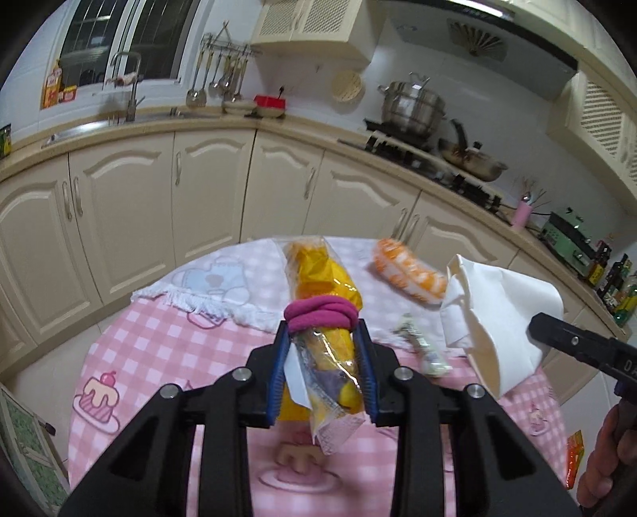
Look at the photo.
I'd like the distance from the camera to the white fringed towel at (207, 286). Roughly 9.1in.
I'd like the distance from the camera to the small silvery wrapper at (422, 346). Roughly 9.1in.
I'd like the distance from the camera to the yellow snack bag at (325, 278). Roughly 4.3in.
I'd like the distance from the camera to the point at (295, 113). Roughly 57.3in.
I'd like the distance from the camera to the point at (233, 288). Roughly 9.6in.
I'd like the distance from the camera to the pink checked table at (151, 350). Roughly 6.2in.
